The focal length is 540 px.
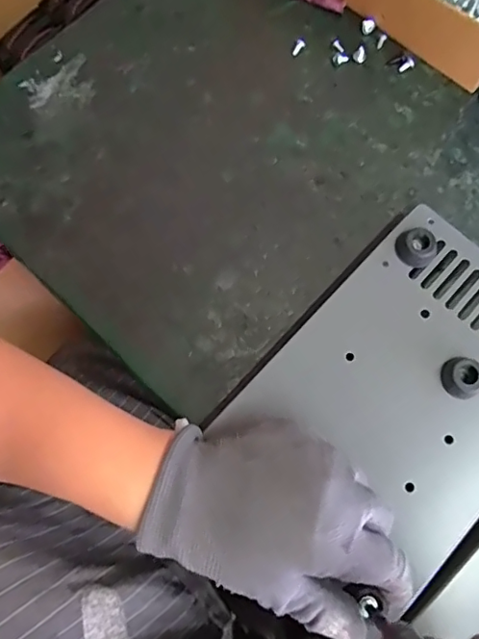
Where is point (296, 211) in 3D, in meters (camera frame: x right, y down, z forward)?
(0.041, -0.078, 0.384)

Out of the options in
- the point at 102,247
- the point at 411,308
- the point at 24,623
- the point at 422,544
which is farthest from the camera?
the point at 102,247

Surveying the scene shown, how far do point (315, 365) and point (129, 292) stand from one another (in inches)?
5.35

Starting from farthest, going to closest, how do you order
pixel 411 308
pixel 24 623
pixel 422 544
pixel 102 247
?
pixel 102 247
pixel 411 308
pixel 422 544
pixel 24 623

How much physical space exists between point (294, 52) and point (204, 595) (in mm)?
425

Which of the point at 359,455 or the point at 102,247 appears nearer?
the point at 359,455

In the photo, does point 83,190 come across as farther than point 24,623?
Yes

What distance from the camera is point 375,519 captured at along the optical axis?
26.9cm

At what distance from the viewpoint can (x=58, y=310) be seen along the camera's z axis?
554 mm

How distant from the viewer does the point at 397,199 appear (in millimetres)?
378

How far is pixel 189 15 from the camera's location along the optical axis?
0.438m

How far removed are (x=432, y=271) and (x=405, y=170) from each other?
3.40 inches

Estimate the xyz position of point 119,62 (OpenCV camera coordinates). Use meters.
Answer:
(-0.094, -0.202, 0.422)

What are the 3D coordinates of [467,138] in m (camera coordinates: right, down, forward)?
(0.169, -0.135, 0.389)

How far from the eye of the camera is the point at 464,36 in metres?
0.369

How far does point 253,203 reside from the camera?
38.8cm

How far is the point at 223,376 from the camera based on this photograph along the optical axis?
34.9 centimetres

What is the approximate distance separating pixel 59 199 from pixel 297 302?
0.191 metres

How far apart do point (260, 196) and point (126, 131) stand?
11.5cm

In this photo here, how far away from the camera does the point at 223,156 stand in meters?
0.398

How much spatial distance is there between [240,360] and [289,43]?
258mm

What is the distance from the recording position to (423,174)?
383 mm

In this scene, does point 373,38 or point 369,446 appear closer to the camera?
point 369,446
